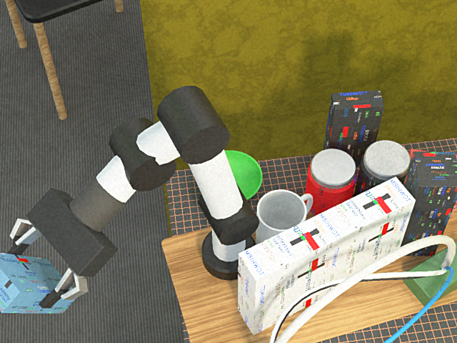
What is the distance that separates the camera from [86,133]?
2606mm

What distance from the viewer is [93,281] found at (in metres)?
2.284

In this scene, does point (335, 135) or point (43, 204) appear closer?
point (43, 204)

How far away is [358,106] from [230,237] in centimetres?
33.8

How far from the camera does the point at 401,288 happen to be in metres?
1.392

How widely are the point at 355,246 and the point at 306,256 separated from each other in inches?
4.38

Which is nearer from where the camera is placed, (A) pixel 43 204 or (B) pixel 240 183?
(A) pixel 43 204

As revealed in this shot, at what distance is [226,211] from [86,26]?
1.833 m

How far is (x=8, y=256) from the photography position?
3.843ft

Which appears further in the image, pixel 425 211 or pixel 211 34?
pixel 211 34

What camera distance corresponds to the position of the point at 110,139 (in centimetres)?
116.6

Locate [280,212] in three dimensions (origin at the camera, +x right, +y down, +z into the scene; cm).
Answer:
(9.6, 7.5, 144.6)

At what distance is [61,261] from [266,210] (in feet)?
3.530

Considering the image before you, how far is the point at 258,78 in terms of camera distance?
1.854 meters

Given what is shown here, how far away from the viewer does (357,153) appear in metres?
1.513

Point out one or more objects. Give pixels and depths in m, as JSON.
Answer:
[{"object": "jar", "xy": [330, 179], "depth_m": 1.393}]

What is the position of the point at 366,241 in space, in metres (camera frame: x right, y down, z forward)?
(0.225, 0.113, 1.289)

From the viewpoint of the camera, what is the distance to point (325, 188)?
1.402 meters
